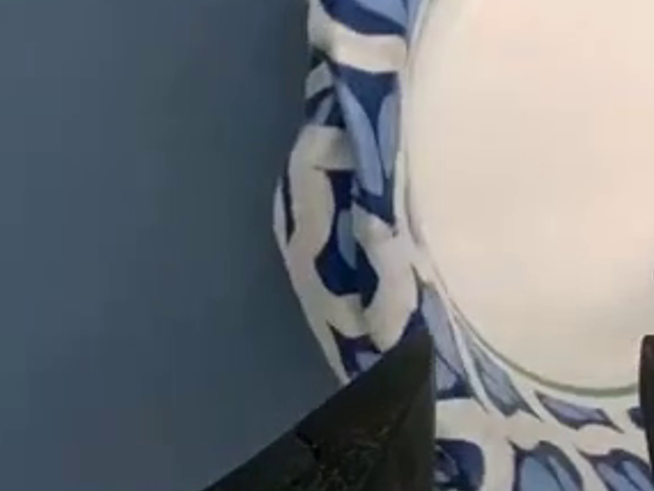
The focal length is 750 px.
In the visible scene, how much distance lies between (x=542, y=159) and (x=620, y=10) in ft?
0.134

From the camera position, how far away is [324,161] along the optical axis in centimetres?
11.7

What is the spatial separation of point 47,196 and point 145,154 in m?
0.019

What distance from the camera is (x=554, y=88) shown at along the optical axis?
6.42 inches

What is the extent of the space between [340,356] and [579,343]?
72 mm

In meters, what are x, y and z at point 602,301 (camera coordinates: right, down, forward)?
(0.068, 0.014, 0.175)

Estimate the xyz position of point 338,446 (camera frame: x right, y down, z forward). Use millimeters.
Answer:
(1, 19, 72)

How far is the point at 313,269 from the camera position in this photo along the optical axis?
0.124m

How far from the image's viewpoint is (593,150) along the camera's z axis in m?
0.170

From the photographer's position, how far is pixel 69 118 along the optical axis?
148 millimetres

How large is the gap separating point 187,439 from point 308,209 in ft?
0.222

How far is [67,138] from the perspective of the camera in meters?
0.148

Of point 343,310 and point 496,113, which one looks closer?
point 343,310

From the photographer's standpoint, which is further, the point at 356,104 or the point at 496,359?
the point at 496,359

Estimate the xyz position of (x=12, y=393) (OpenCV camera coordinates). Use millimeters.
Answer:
(-57, 28, 152)

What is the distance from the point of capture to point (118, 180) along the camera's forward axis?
5.98 inches

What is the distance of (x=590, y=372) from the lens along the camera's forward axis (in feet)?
0.562

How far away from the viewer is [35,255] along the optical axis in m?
0.149

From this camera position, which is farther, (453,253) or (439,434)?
(453,253)

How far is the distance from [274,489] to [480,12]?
0.119m
